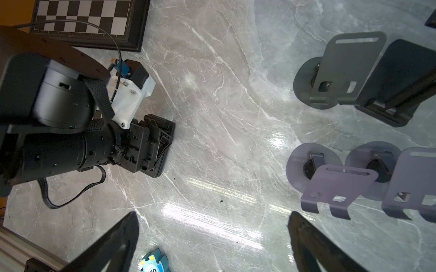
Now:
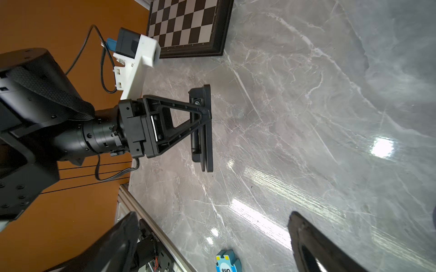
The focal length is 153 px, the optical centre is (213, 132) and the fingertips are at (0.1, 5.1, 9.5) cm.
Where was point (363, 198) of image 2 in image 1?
[252, 168]
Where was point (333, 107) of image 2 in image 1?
[232, 103]
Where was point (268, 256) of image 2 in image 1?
[191, 239]
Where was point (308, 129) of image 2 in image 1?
[216, 121]
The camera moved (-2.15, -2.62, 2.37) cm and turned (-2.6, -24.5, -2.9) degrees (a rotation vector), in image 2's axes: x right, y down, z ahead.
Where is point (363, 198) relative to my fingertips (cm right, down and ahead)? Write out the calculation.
Match in image 1: (252, 168)
Lens distortion: small
With the camera's turn undone = (252, 168) rotated by (2.6, 24.5, 2.9) degrees = (333, 173)
Parallax in x = 333 - 363 = -30 px
Pixels from centre = 333 - 213 = 120 px
Depth = (focal length · move right - pixels from centre · move ahead) / parallax = (153 · (-2.15) - 120 · 2.37) / (-30) = (-328.95 - 284.4) / (-30) = -613.35 / (-30) = 20.4 cm
Right of the camera ≈ 20.1 cm
Down from the camera ≈ 8.2 cm
Offset = (right, down, depth) - fingertips = (20.1, 8.2, 20.4) - (0.1, 5.1, 9.5) = (20.0, 3.1, 10.9) cm
Would closing now pinch that exact spot? no
